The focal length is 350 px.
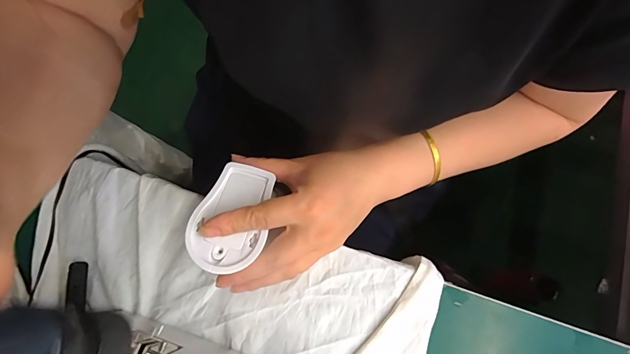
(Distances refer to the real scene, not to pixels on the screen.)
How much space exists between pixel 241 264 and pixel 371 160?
13.1 cm

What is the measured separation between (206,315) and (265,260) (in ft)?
0.297

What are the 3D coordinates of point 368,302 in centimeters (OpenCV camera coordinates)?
(4.6, 10.9, 30.2)

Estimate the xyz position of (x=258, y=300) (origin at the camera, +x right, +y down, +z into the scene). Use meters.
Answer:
(-0.050, 0.108, 0.306)

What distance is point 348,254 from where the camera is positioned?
31.4cm

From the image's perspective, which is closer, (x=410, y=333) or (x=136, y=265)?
(x=410, y=333)

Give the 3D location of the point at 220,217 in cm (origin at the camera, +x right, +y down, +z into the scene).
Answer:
(-7.2, 3.1, 26.3)

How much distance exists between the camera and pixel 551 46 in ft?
0.722

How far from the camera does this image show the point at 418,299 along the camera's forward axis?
0.964 ft

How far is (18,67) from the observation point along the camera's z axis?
18.9 centimetres

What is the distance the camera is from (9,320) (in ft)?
0.449

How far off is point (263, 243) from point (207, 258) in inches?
1.71

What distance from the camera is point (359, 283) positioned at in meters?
0.307

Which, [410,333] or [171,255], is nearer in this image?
[410,333]

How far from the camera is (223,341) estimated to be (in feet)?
0.973

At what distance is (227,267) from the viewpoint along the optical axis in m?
0.263

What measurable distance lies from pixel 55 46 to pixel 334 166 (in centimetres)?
20.2

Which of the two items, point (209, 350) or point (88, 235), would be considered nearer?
point (209, 350)

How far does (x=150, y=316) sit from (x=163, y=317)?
14mm

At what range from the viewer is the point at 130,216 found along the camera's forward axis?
33.3 cm

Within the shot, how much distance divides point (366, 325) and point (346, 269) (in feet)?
0.159
